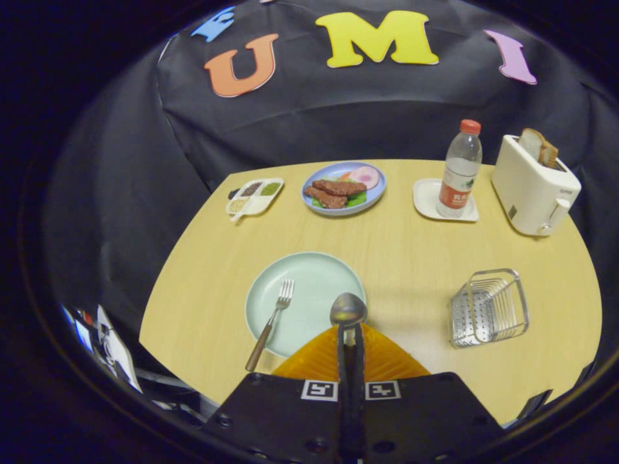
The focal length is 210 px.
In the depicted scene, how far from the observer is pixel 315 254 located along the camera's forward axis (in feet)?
1.192

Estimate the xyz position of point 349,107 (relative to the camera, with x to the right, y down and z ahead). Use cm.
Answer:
(10.3, -46.2, 54.5)

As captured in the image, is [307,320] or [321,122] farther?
[321,122]

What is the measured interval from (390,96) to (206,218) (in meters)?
0.735

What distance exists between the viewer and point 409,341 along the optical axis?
0.232m

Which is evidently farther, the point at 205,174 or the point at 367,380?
the point at 205,174

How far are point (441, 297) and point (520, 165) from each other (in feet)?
1.073

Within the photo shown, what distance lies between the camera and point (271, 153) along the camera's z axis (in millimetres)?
774

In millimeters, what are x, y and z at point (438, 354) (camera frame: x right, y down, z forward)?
(170, 202, 199)

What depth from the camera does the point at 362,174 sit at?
1.678 feet

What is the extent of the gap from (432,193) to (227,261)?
1.671 feet

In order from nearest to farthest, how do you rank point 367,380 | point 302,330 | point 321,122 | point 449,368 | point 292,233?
1. point 367,380
2. point 449,368
3. point 302,330
4. point 292,233
5. point 321,122

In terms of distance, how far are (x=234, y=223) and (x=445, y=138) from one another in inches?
28.62

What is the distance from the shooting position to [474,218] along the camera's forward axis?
0.325 metres

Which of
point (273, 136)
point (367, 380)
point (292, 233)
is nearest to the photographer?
point (367, 380)

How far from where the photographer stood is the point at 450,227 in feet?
1.128

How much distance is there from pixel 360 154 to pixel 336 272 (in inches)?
21.05

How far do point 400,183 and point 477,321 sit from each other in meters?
0.408

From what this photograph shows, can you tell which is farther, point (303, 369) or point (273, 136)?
point (273, 136)

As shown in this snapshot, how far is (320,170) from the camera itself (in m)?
0.559

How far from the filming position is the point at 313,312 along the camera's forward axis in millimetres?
312

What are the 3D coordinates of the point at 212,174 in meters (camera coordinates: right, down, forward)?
(-0.512, -0.328, 0.946)

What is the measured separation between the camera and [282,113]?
24.45 inches
